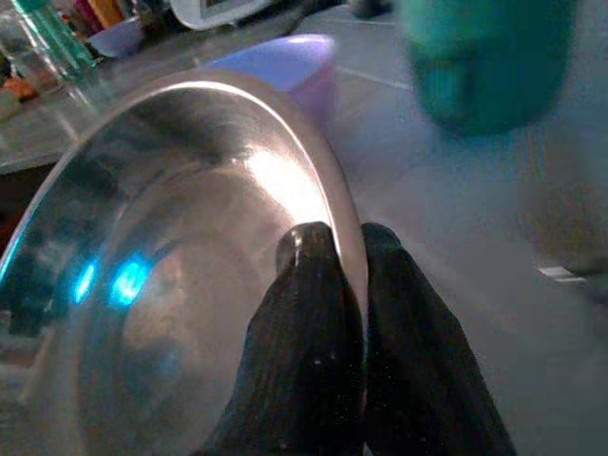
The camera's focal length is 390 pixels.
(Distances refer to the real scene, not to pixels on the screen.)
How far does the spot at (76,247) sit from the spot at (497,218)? about 6.8 in
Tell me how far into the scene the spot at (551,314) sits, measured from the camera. about 4.4 in
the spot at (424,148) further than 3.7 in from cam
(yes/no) yes
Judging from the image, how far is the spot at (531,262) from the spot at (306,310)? about 3.9 in
